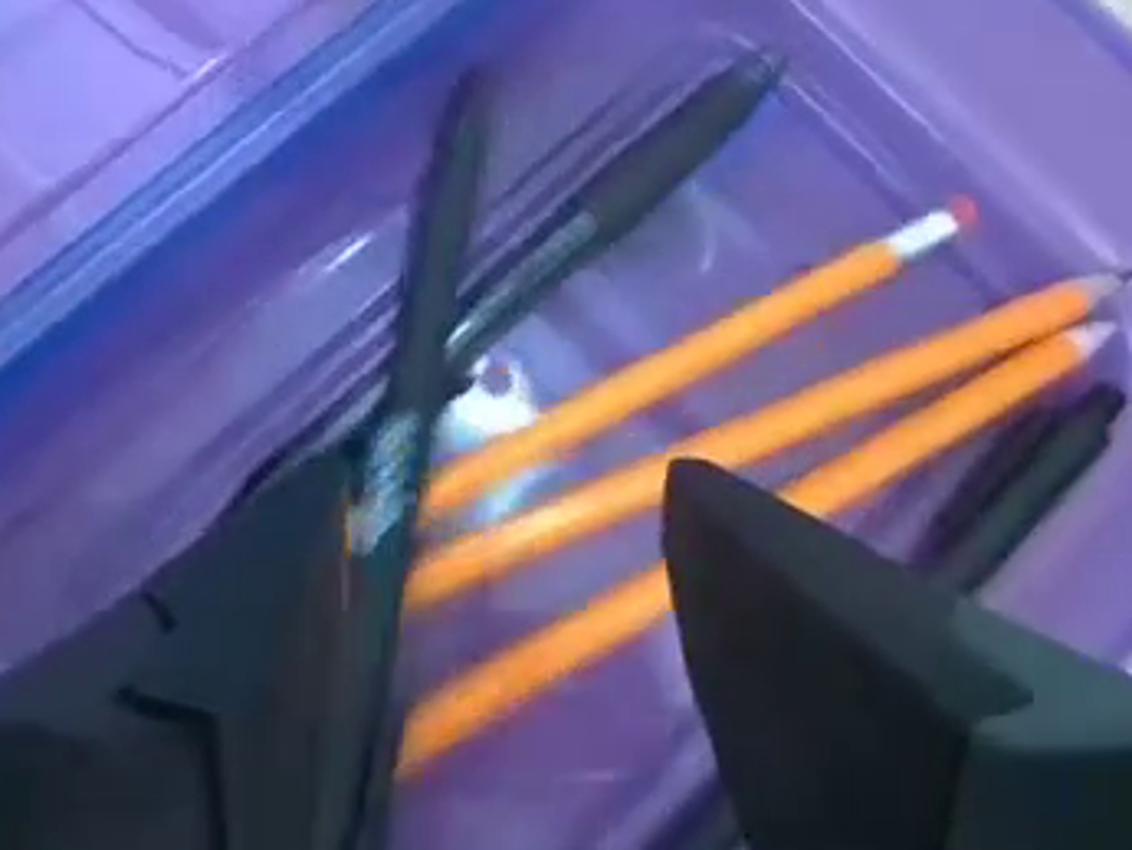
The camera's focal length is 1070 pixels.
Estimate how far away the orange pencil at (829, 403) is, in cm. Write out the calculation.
Physical span ≈ 14.2 cm
Edge pixels: (408, 588), (1120, 276)
Span in the image = √((1120 − 408)² + (588 − 276)²) = 777 px
Depth = focal length × physical span / span in the image = 1070 × 14.2 / 777 = 19.6 cm
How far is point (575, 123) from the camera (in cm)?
20.3
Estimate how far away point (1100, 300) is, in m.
0.193
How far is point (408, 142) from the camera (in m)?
0.184
